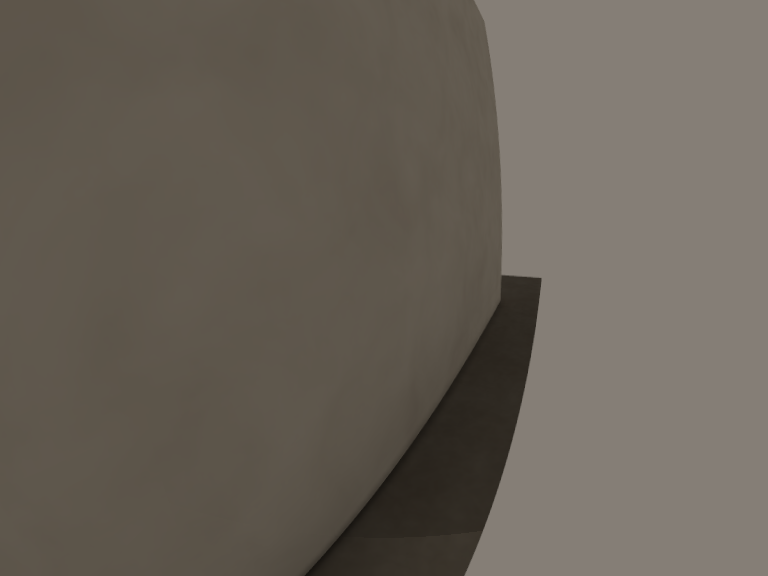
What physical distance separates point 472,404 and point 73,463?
4.429ft

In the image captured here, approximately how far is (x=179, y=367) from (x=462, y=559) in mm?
790

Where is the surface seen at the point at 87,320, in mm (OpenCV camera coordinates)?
(-312, 34, 231)

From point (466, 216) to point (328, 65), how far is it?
106.9 centimetres

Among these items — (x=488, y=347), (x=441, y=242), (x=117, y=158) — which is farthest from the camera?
(x=488, y=347)

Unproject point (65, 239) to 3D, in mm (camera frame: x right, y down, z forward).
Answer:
(-320, -49, 202)

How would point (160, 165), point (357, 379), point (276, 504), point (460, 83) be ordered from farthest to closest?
point (460, 83)
point (357, 379)
point (276, 504)
point (160, 165)

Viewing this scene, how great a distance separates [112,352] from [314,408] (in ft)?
1.318

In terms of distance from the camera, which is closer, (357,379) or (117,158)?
(117,158)

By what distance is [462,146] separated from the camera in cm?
135.7

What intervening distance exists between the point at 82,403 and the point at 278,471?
0.374 meters

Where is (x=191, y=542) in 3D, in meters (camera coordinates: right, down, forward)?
(-0.298, 0.394, 0.315)

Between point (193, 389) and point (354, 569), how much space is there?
64.1cm

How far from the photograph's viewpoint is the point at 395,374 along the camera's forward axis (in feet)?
2.940

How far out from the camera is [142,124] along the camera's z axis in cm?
25.7

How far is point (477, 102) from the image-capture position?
1646 mm

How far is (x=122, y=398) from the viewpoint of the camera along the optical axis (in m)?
0.264

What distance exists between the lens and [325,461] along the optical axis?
0.622 metres

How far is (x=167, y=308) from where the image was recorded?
32.2 centimetres

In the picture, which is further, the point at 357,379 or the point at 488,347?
the point at 488,347

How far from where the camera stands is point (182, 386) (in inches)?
13.41

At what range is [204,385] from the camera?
1.218ft
